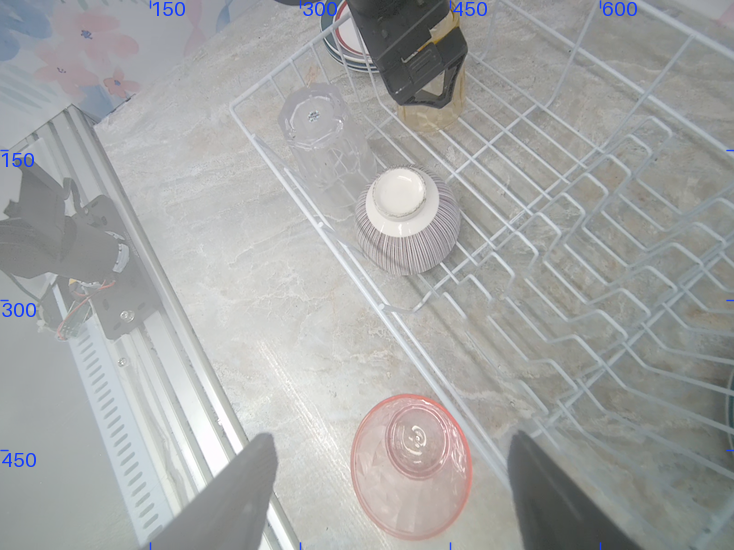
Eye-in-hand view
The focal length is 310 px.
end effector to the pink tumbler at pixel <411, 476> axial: 4.5 in
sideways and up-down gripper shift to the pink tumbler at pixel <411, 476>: right: 0.8 in; down: 7.8 in
